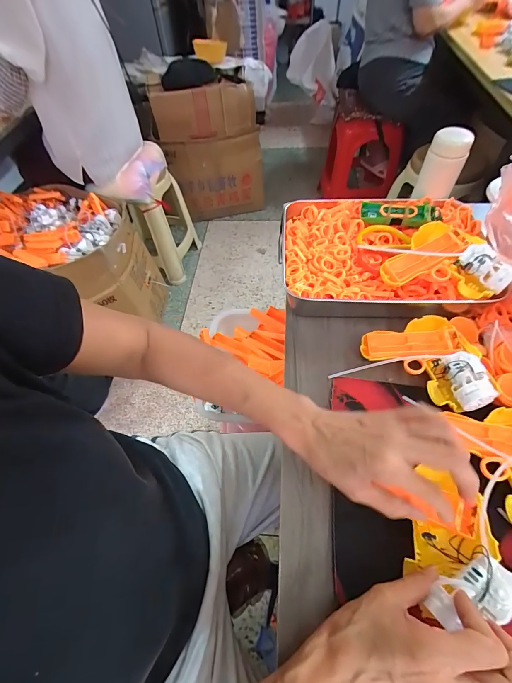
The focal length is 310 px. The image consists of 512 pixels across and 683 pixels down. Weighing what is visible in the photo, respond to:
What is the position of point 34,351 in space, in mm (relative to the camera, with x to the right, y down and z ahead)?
(-157, 9, 220)

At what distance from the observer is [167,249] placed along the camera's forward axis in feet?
4.712

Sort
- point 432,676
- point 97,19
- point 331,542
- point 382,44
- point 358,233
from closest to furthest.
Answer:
point 432,676 < point 331,542 < point 358,233 < point 97,19 < point 382,44

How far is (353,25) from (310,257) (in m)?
2.154

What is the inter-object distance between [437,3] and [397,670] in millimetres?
1977

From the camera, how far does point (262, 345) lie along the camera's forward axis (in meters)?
0.622

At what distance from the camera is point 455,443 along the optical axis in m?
0.234

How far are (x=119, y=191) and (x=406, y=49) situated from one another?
1339mm

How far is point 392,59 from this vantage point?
1466 mm

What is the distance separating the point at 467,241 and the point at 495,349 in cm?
15.1

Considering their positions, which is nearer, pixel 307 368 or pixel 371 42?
pixel 307 368

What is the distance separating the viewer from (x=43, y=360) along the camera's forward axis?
232 millimetres

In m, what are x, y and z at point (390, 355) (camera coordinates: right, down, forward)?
(0.175, 0.021, 0.399)

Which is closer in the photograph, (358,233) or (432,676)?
(432,676)

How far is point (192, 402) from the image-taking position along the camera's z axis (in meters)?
1.149

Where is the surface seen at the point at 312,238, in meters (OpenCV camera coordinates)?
(0.090, -0.160, 0.510)

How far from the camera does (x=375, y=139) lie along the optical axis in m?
1.584

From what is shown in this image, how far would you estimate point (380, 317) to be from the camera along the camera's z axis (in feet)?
1.516

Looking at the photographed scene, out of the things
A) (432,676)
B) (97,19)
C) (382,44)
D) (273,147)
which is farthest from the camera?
(273,147)

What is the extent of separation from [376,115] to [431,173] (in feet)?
4.140

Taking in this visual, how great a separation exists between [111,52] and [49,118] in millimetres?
302

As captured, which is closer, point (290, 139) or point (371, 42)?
point (371, 42)

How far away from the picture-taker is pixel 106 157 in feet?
3.868
